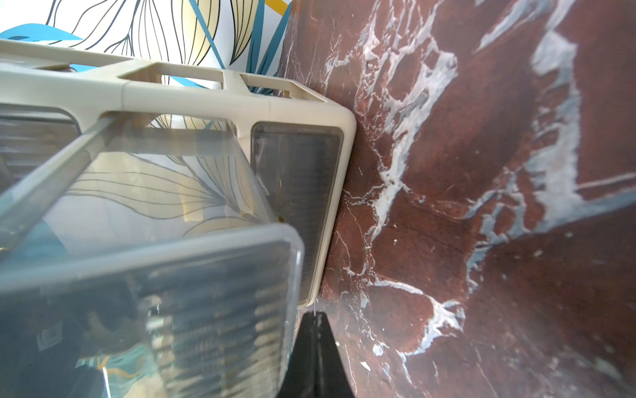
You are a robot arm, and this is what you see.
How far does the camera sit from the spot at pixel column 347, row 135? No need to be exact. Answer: About 17 centimetres.
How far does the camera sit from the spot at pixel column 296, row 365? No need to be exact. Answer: About 7 centimetres.
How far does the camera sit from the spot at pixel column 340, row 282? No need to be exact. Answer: About 21 centimetres.
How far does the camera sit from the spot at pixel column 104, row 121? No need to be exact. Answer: About 11 centimetres.
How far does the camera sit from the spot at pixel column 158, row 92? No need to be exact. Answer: About 11 centimetres.
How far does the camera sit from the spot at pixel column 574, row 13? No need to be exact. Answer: About 7 centimetres.
